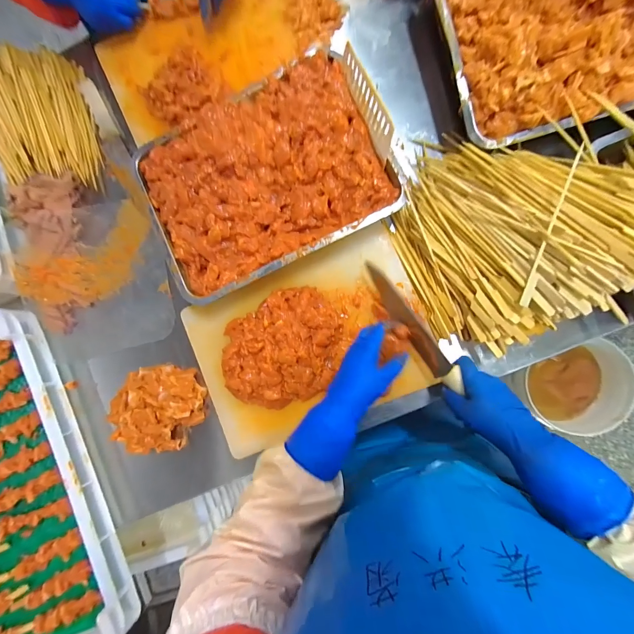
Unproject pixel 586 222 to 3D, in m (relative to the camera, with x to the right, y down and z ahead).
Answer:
(0.336, -0.117, 0.381)

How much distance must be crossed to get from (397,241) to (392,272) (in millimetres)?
51

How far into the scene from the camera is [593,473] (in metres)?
0.316

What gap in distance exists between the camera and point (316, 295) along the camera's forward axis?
502 mm

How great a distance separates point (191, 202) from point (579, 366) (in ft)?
4.083

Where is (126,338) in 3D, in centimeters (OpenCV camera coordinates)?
(-36.2, 4.0, 58.1)

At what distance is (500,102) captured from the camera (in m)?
0.423

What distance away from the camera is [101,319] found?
580 millimetres

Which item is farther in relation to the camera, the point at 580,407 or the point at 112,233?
the point at 580,407

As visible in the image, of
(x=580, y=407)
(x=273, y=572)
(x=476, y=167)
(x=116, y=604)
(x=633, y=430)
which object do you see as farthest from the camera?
(x=633, y=430)

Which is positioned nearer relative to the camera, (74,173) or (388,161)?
(388,161)

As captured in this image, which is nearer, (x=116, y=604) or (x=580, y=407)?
(x=116, y=604)

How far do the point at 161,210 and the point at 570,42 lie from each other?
24.22 inches

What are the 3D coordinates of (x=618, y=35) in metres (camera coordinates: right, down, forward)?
(0.386, -0.360, 0.392)

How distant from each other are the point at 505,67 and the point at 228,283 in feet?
1.620

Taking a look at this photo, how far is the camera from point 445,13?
17.52 inches

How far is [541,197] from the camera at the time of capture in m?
0.400

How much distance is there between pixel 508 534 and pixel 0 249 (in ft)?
2.656

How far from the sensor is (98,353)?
0.577 meters

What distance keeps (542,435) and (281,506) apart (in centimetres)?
30.0

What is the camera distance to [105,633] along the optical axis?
471 mm

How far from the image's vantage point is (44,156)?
0.575 meters

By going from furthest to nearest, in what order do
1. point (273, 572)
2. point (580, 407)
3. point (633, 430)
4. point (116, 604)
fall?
point (633, 430) > point (580, 407) > point (116, 604) > point (273, 572)
